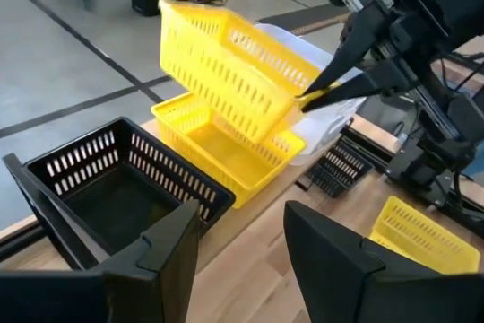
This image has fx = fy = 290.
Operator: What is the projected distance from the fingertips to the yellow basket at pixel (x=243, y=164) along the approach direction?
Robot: 0.266m
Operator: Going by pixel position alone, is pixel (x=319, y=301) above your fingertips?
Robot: no
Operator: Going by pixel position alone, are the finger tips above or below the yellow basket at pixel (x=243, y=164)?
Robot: below
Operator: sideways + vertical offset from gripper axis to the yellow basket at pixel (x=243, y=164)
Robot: 0.019m to the right and 0.077m down
